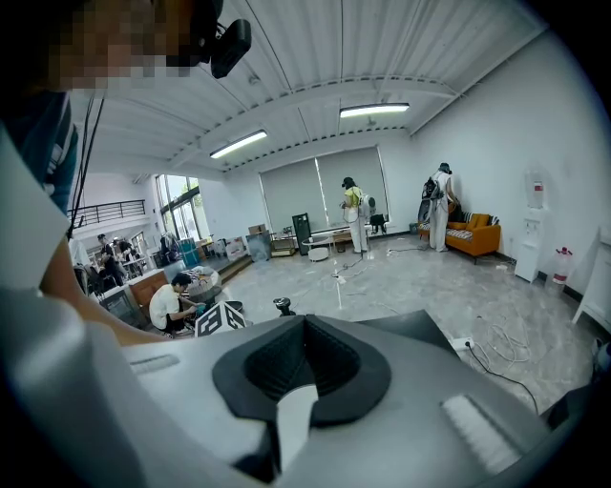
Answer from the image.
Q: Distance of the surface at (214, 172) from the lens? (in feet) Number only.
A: 12.3
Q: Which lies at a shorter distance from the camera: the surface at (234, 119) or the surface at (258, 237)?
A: surface at (234, 119)
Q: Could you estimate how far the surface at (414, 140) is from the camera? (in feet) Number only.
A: 9.9
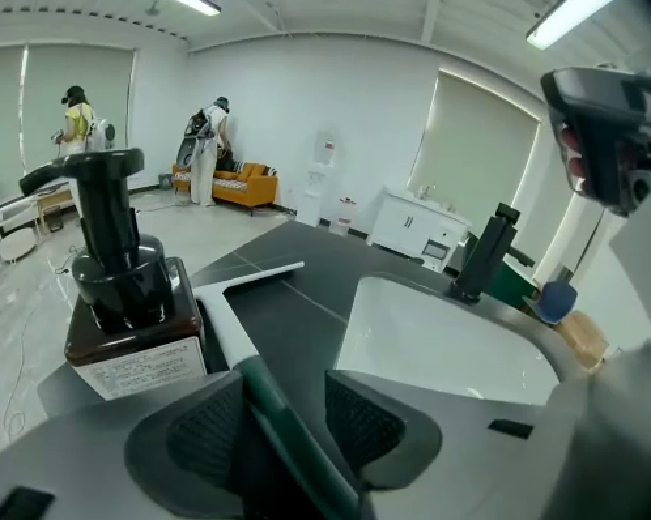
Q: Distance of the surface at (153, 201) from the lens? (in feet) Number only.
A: 7.9
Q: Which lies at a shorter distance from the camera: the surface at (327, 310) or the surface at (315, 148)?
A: surface at (327, 310)
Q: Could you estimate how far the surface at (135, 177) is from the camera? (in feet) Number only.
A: 8.4
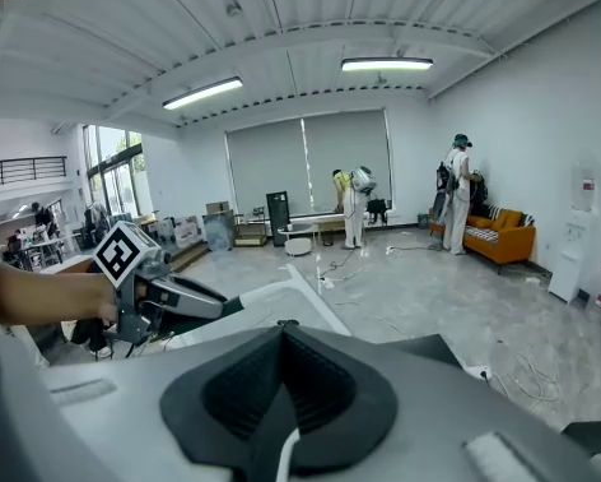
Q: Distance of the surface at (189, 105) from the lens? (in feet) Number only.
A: 9.2
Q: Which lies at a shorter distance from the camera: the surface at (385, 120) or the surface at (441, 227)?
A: surface at (441, 227)
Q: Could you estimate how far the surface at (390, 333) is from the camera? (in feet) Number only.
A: 4.8
